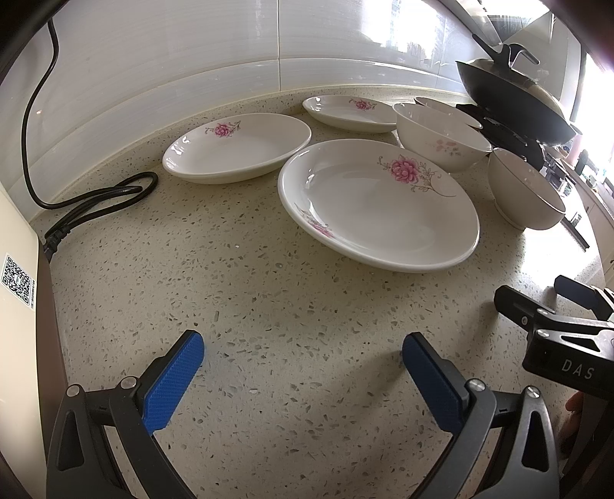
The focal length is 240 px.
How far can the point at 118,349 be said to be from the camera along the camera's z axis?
10.3 centimetres

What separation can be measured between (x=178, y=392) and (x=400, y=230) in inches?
6.49

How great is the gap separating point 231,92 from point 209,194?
16.8 cm

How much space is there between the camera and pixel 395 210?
6.75 inches

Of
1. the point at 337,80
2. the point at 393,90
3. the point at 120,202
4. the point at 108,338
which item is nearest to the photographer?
the point at 108,338

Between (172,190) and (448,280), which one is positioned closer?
(448,280)

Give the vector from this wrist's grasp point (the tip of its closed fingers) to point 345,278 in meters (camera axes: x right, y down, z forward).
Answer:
(0.025, -0.026, 0.006)

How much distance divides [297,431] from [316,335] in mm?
50

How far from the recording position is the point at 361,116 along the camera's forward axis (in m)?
0.311

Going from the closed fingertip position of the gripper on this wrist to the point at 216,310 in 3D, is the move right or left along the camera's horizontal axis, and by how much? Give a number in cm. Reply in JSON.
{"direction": "left", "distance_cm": 4.7}

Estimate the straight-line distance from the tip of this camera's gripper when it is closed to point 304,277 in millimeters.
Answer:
28

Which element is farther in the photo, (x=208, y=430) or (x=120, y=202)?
(x=120, y=202)

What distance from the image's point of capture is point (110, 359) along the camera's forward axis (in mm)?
99

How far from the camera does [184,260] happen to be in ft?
0.469

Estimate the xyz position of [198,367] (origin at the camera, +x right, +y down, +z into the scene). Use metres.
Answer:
(-0.053, 0.053, 0.104)

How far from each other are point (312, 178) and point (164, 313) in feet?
0.468

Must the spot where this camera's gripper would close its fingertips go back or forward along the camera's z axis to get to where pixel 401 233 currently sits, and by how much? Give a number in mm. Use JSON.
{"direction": "forward", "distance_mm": 26}

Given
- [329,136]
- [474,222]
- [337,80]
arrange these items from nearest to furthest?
[474,222] < [329,136] < [337,80]

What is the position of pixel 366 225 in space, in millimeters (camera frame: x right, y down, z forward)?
(44, -27, 160)

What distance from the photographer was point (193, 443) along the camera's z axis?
7.9cm

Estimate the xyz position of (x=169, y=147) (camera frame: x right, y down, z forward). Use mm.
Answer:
(-136, -118, 193)

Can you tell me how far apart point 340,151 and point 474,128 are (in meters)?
0.207

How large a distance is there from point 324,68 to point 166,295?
0.389 m

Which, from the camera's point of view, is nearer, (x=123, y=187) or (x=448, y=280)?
(x=448, y=280)

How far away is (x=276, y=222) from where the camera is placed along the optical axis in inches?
6.42

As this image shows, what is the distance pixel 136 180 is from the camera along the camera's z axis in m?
0.210

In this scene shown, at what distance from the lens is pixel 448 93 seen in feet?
1.781
